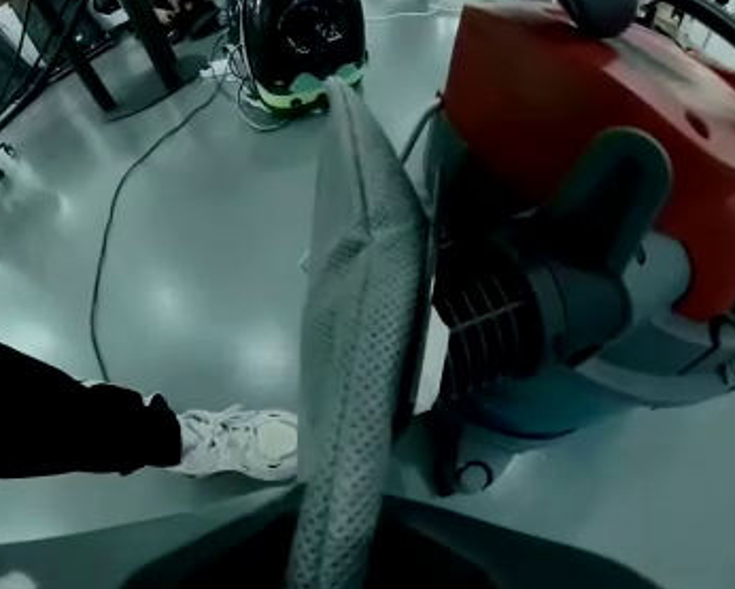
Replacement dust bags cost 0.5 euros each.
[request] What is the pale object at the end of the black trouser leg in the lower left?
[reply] It is a white shoe.
[request] Pixel <198, 243> vs pixel <156, 156>: is the first one nearer the camera?
[reply] yep
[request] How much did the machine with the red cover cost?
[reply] I can't tell its price from the photo.
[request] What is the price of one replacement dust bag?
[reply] Each one costs 0.5 euros.
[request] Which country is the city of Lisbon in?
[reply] Portugal
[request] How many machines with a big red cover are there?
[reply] Just one
